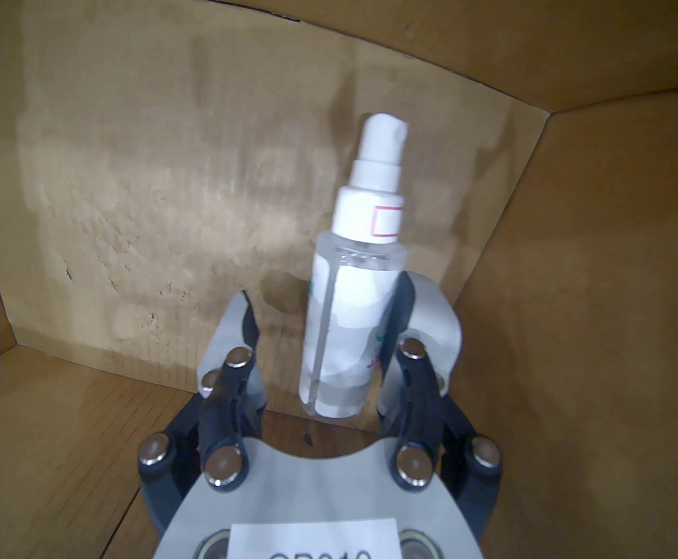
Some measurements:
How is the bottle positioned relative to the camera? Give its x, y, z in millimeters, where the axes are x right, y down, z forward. (10, -5, 91)
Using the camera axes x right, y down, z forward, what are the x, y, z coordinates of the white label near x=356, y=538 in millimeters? (5, 49, 46)
